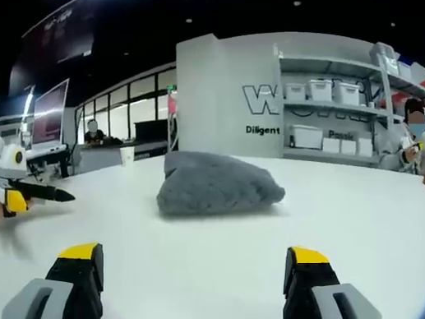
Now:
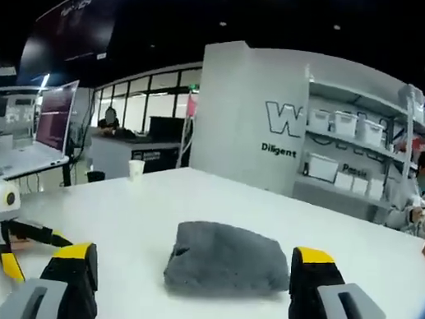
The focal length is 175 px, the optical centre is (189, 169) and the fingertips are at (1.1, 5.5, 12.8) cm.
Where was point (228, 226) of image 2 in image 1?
[212, 154]
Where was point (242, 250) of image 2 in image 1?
[226, 165]
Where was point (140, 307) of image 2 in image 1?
[136, 231]
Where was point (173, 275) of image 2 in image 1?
[166, 193]
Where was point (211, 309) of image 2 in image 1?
[208, 225]
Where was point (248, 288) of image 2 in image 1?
[239, 198]
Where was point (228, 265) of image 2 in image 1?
[215, 177]
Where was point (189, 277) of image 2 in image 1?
[181, 191]
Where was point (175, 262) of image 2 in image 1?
[166, 182]
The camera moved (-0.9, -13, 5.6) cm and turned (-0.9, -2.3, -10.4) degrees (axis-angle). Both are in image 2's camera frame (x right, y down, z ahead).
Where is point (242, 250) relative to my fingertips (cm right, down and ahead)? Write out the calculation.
In image 1: (226, 165)
Lens distortion: too large to triangulate
Depth: about 25.0 cm
Right of the camera: about 8.5 cm
Down from the camera: about 13.0 cm
Offset = (right, down, depth) - fingertips = (8.5, 13.0, 25.0) - (1.1, 5.5, 12.8) = (7.4, 7.5, 12.2) cm
Between the fingers? no
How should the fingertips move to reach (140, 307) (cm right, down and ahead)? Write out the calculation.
In image 1: (136, 231)
Lens distortion: too large to triangulate
Depth: about 19.4 cm
Right of the camera: about -7.4 cm
Down from the camera: about 20.8 cm
Offset = (right, down, depth) - fingertips = (-7.4, 20.8, 19.4) - (1.1, 5.5, 12.8) = (-8.5, 15.3, 6.6) cm
Between the fingers? no
